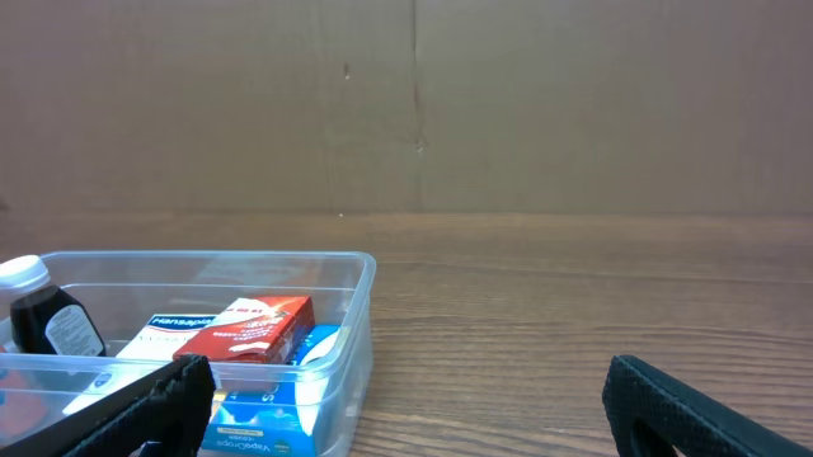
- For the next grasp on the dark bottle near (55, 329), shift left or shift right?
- Left
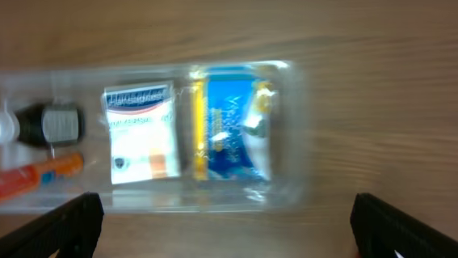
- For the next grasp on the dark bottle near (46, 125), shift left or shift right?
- Left
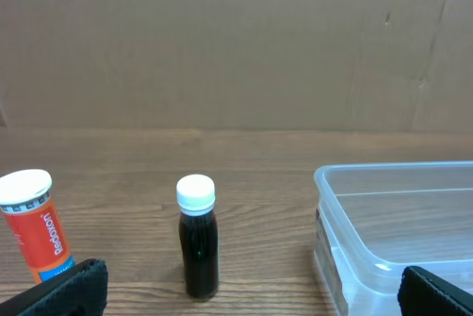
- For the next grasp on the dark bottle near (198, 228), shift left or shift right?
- Left
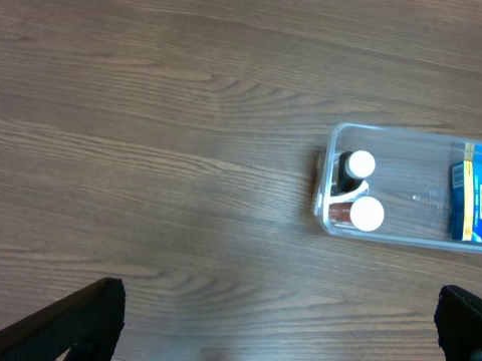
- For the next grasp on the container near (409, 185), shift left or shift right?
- Right
